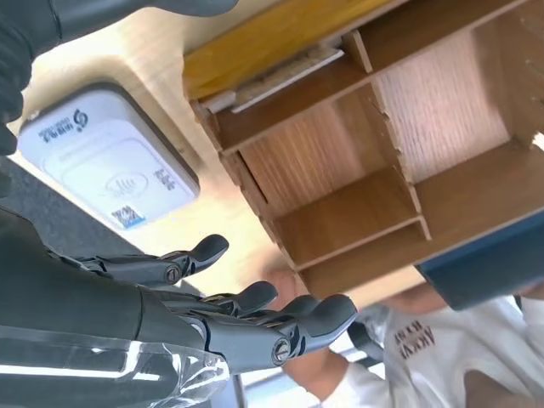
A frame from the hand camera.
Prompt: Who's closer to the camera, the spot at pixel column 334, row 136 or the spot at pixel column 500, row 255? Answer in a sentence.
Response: From the camera's viewpoint, the closer of the spot at pixel column 334, row 136 and the spot at pixel column 500, row 255 is the spot at pixel column 334, row 136.

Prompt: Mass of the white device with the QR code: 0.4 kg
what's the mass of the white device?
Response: The white device's mass is 0.4 kg.

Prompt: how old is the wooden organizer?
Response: Can't tell from the photo

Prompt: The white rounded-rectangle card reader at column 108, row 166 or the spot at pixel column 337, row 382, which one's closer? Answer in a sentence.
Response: In the comparison between the spot at pixel column 337, row 382 and the white rounded-rectangle card reader at column 108, row 166, the closer to the camera is the white rounded-rectangle card reader at column 108, row 166.

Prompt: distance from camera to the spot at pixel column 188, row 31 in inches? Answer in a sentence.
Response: Judging by eye, the spot at pixel column 188, row 31 is 10.0 inches from the camera.

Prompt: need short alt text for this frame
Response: Robot hand beside a wooden organizer and a white device

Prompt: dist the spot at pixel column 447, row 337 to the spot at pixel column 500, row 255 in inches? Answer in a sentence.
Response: The spot at pixel column 447, row 337 and the spot at pixel column 500, row 255 sit about 14.8 inches from each other.

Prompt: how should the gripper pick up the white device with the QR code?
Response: Grip opposite sides, gently

